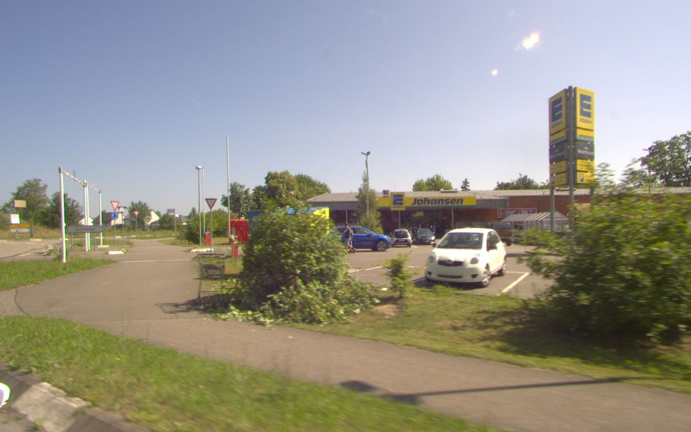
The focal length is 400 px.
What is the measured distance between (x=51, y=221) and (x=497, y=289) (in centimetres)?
7493

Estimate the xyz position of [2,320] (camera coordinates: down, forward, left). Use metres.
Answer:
(1.60, 6.44, 5.42)

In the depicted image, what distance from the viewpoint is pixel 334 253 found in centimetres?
884

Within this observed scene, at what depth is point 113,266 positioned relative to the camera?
1663 centimetres

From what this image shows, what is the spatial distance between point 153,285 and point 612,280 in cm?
1124

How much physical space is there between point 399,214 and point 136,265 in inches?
1367

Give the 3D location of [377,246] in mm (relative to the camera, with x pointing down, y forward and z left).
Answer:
(1881, 25246, -2018)

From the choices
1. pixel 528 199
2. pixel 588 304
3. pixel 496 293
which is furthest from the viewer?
pixel 528 199

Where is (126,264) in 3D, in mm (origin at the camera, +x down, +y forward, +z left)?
(2011, 17304, 9357)

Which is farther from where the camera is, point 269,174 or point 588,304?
point 269,174

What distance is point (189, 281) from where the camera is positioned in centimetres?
1257

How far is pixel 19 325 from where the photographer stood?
623 cm

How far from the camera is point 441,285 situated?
37.1 feet

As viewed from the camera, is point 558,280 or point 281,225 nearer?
point 558,280

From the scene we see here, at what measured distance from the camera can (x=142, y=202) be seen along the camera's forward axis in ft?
252

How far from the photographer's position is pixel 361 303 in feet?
28.8

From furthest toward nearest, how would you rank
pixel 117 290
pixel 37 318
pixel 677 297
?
pixel 117 290, pixel 37 318, pixel 677 297

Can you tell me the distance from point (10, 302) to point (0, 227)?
53.8m

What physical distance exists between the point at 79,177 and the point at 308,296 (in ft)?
59.2

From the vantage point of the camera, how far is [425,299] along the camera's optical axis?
9.12m

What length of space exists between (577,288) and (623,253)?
1.20 meters

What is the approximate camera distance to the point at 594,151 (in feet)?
65.4

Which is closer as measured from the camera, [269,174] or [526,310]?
[526,310]
